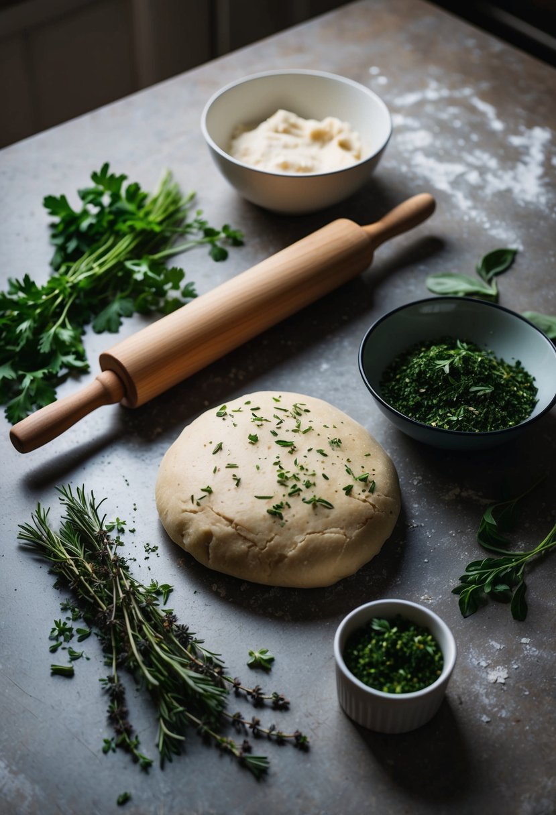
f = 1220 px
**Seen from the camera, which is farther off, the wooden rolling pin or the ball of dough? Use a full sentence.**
From the camera's viewpoint, the farther of the wooden rolling pin and the ball of dough is the wooden rolling pin.

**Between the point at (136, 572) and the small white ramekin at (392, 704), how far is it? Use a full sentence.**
The 3D distance between the small white ramekin at (392, 704) and the point at (136, 572) comes to 0.207 metres.

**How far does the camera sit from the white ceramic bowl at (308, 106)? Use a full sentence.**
Measured from the camera, the white ceramic bowl at (308, 106) is 1.162 metres away.

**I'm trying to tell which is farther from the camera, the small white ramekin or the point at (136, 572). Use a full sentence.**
For the small white ramekin versus the point at (136, 572), the deeper object is the point at (136, 572).

